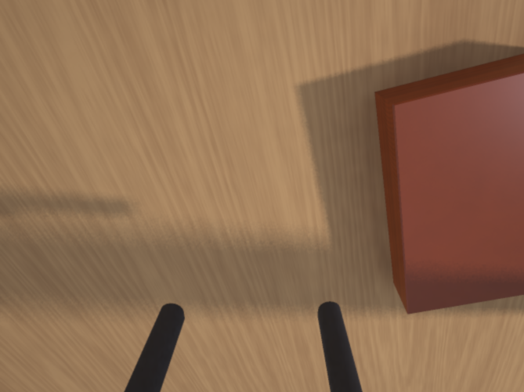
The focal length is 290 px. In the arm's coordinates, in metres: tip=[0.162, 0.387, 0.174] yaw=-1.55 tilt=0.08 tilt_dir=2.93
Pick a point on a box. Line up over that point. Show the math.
Box: pixel (472, 179)
Going straight down, the gripper lands at: (261, 211)
Error right in the image ≈ 0.119 m
Error up in the image ≈ 0.044 m
Image right, in the arm's axes = (cos(yaw), sin(yaw)) = (cos(-1.55), sin(-1.55)) = (0.021, -1.000)
Image up, in the arm's axes = (-sin(yaw), cos(yaw)) = (1.000, 0.021)
Move = error right × image right + error up × image up = 0.119 × (0.021, -1.000) + 0.044 × (1.000, 0.021) = (0.046, -0.118) m
Target = tip + move = (0.162, 0.387) + (0.046, -0.118) = (0.208, 0.269) m
Length of the move = √(0.046² + (-0.118)²) = 0.127 m
Lined up before moving (within 0.02 m)? 0.127 ≥ 0.02, so no
